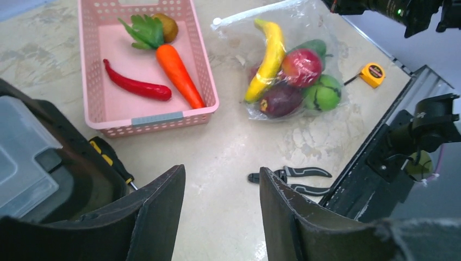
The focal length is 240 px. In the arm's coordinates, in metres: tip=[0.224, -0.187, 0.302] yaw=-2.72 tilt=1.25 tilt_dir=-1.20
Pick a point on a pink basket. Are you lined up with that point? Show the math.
Pink basket: at (147, 119)
Where the gripper would land, going straight down: (201, 210)
Offset right in the picture ≈ -0.097 m
Offset up in the picture ≈ 0.127 m
Picture right, in the arm's axes = (cos(yaw), sin(yaw)) = (cos(-2.72), sin(-2.72)) = (-0.912, -0.409)
Picture up, in the arm's axes = (-sin(yaw), cos(yaw)) = (0.409, -0.912)
Move = offset right × picture right + offset up × picture up = -0.097 × (-0.912, -0.409) + 0.127 × (0.409, -0.912) = (0.140, -0.076) m
Target = tip + move = (0.224, -0.187) + (0.140, -0.076) = (0.364, -0.263) m
Distance to move = √(0.140² + (-0.076)²) = 0.159 m
Lined up (within 0.02 m)? 0.159 ≥ 0.02, so no
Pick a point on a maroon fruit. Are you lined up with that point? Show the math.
Maroon fruit: at (279, 99)
Where the gripper would land, going straight down: (201, 210)
Offset right in the picture ≈ 0.136 m
Offset up in the picture ≈ 0.202 m
Picture right, in the arm's axes = (cos(yaw), sin(yaw)) = (cos(-2.72), sin(-2.72)) = (-0.912, -0.409)
Picture up, in the arm's axes = (-sin(yaw), cos(yaw)) = (0.409, -0.912)
Move = offset right × picture right + offset up × picture up = 0.136 × (-0.912, -0.409) + 0.202 × (0.409, -0.912) = (-0.041, -0.240) m
Target = tip + move = (0.224, -0.187) + (-0.041, -0.240) = (0.183, -0.427) m
Distance to move = √((-0.041)² + (-0.240)²) = 0.243 m
Lined up (within 0.02 m)? 0.243 ≥ 0.02, so no
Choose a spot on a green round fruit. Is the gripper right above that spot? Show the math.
Green round fruit: at (323, 94)
Where the gripper would land, going straight down: (201, 210)
Offset right in the picture ≈ 0.225 m
Offset up in the picture ≈ 0.218 m
Picture right, in the arm's axes = (cos(yaw), sin(yaw)) = (cos(-2.72), sin(-2.72)) = (-0.912, -0.409)
Picture up, in the arm's axes = (-sin(yaw), cos(yaw)) = (0.409, -0.912)
Move = offset right × picture right + offset up × picture up = 0.225 × (-0.912, -0.409) + 0.218 × (0.409, -0.912) = (-0.116, -0.291) m
Target = tip + move = (0.224, -0.187) + (-0.116, -0.291) = (0.108, -0.478) m
Distance to move = √((-0.116)² + (-0.291)²) = 0.313 m
Lined up (within 0.02 m)? 0.313 ≥ 0.02, so no
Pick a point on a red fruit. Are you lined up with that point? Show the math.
Red fruit: at (300, 67)
Where the gripper would land, going straight down: (201, 210)
Offset right in the picture ≈ 0.162 m
Offset up in the picture ≈ 0.245 m
Picture right, in the arm's axes = (cos(yaw), sin(yaw)) = (cos(-2.72), sin(-2.72)) = (-0.912, -0.409)
Picture up, in the arm's axes = (-sin(yaw), cos(yaw)) = (0.409, -0.912)
Move = offset right × picture right + offset up × picture up = 0.162 × (-0.912, -0.409) + 0.245 × (0.409, -0.912) = (-0.048, -0.290) m
Target = tip + move = (0.224, -0.187) + (-0.048, -0.290) = (0.176, -0.477) m
Distance to move = √((-0.048)² + (-0.290)²) = 0.294 m
Lined up (within 0.02 m)? 0.294 ≥ 0.02, so no
